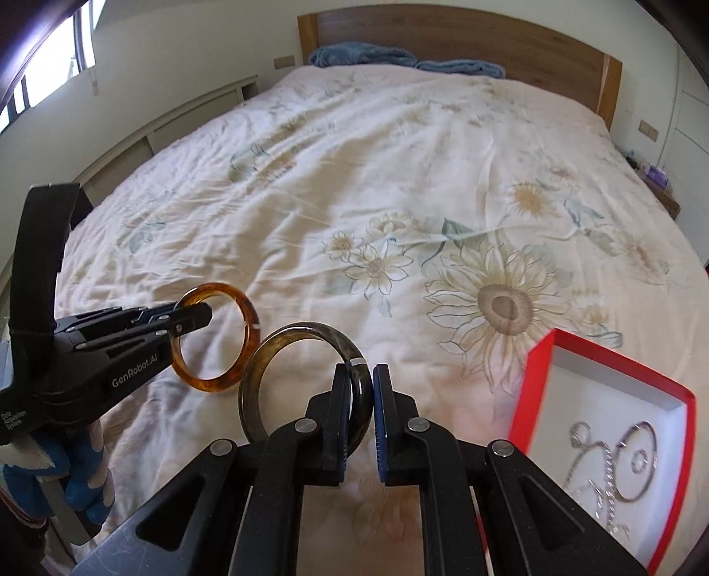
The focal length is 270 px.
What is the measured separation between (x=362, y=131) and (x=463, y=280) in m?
0.348

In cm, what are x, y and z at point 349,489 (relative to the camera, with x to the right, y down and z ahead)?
(-0.7, 11.0, 13.3)

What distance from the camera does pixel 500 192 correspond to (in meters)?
0.299

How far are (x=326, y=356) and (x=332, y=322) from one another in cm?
2.9

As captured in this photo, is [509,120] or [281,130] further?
[509,120]

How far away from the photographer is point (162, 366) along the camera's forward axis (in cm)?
10.7

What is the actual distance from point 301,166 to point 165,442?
33.7cm

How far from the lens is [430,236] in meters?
0.245

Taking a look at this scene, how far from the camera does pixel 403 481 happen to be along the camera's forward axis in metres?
0.063

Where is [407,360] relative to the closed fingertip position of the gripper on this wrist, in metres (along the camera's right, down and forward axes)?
(0.029, 0.001, 0.044)

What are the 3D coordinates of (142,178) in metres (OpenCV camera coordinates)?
(-0.601, -0.338, 0.510)

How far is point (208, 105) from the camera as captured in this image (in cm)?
118.0

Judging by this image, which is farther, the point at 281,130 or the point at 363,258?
the point at 281,130

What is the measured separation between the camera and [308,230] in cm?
26.9

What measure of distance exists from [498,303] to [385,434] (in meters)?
0.166

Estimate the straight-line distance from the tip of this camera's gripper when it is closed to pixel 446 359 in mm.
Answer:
72

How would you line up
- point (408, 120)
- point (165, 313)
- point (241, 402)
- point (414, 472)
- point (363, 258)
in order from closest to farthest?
point (414, 472) → point (241, 402) → point (165, 313) → point (363, 258) → point (408, 120)

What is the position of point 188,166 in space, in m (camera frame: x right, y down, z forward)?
(-0.398, -0.311, 0.479)

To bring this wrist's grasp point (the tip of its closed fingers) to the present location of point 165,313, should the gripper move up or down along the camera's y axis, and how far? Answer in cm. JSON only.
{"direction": "up", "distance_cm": 2.9}

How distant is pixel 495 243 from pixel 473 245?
2.5 cm

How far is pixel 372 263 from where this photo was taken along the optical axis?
0.774ft

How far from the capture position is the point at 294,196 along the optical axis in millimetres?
282

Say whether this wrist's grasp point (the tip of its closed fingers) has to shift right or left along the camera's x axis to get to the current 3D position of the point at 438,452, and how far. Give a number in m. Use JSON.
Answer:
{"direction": "right", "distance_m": 0.019}

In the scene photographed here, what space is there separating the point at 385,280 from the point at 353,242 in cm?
6.0

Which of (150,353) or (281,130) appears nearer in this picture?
(150,353)

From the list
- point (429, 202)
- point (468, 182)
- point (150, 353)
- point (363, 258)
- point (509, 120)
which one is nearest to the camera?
point (150, 353)

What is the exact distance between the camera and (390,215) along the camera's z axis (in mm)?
270
